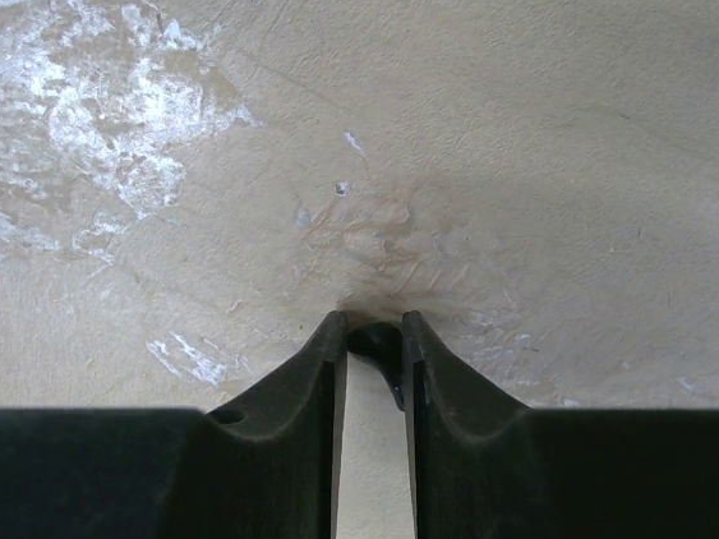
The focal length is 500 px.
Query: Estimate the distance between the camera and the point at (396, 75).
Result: 13.1cm
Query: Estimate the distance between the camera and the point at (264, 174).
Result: 14.0cm
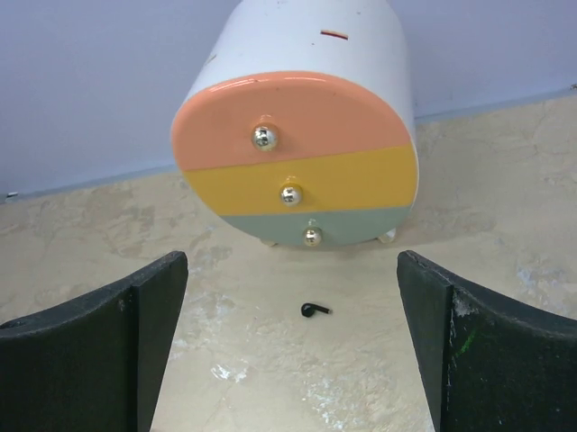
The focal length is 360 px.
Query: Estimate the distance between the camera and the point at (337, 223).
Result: 38.2cm
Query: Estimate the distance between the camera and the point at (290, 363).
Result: 38.8cm
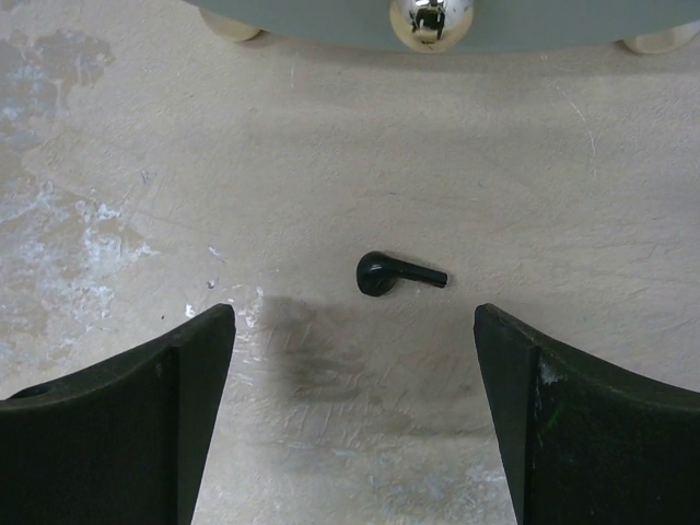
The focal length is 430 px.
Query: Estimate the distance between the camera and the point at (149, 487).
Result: 8.9cm
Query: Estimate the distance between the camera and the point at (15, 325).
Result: 18.1cm
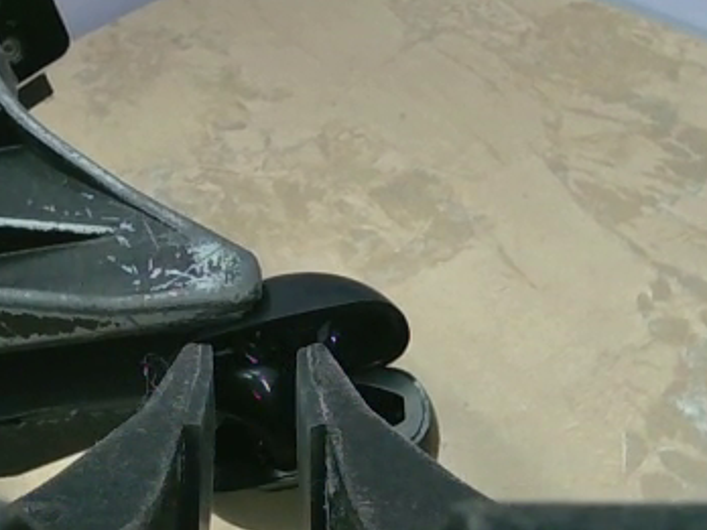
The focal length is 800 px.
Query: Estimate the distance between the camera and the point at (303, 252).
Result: 44.9cm
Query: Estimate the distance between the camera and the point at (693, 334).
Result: 39.0cm
